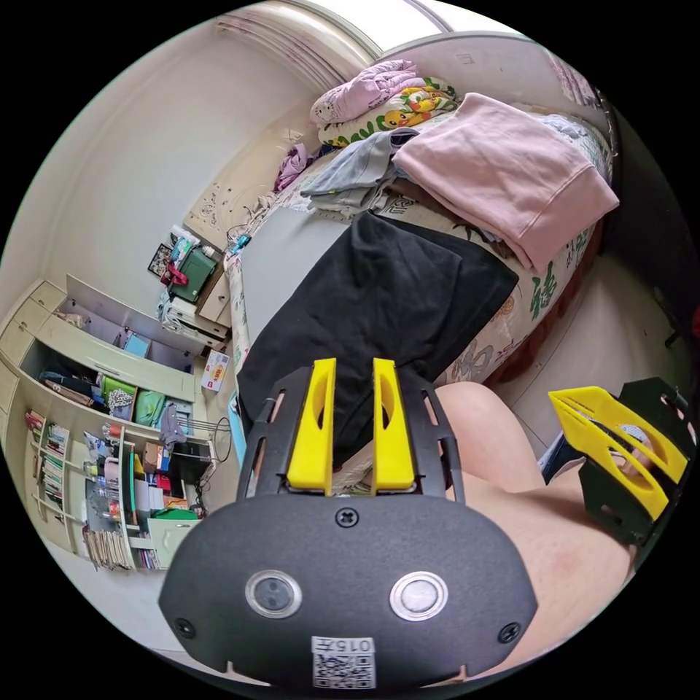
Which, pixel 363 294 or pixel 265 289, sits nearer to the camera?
pixel 363 294

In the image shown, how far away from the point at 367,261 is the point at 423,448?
0.349 meters

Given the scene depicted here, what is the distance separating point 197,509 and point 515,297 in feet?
9.326

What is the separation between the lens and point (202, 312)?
5.278ft

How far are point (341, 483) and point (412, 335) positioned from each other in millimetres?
297

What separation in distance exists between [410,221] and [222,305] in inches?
74.26

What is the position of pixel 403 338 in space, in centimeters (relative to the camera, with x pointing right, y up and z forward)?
(7.6, 2.5, 29.8)

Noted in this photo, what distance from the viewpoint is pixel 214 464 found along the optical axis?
1.489 m

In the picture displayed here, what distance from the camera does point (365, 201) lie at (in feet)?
1.489

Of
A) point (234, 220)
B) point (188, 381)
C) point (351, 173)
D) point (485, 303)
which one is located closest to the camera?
point (485, 303)

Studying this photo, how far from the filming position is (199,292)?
1693mm

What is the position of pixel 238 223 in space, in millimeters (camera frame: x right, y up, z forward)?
(-1091, 1258, 1526)

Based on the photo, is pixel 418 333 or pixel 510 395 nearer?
pixel 418 333

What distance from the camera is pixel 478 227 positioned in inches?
10.29

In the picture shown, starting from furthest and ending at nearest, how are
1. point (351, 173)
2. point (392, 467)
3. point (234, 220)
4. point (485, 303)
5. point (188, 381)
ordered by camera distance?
point (188, 381)
point (234, 220)
point (351, 173)
point (485, 303)
point (392, 467)

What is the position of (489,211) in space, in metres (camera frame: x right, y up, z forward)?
(0.218, 0.230, 0.232)

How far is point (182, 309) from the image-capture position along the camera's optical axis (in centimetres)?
156.5

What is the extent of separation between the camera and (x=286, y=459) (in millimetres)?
65

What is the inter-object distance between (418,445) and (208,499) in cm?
252.3

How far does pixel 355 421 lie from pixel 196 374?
2762mm

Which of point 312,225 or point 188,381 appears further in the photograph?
point 188,381

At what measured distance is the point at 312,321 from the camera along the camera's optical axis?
0.406 m

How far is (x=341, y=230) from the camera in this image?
513mm
